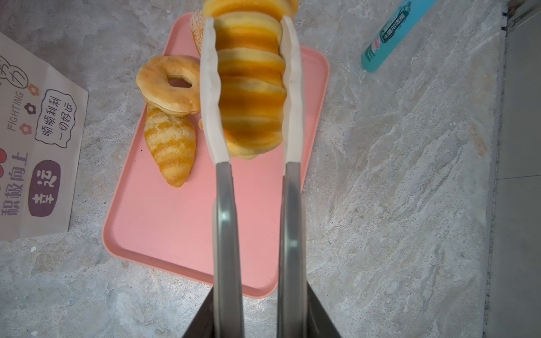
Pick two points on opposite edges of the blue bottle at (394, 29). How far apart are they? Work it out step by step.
Actual size: about 3.0 cm
Edges: (386, 22), (403, 37)
Size in the image = sqrt((403 - 386)^2 + (37 - 22)^2) = 23 px
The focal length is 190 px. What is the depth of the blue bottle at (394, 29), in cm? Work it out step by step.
Depth = focal length * actual size / size in the image = 190 * 3.0 / 23 = 24.8 cm
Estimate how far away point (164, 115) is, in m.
0.264
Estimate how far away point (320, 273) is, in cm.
29.5
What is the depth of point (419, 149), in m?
0.321
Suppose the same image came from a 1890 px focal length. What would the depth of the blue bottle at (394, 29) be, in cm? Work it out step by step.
Depth = focal length * actual size / size in the image = 1890 * 3.0 / 23 = 246.5 cm
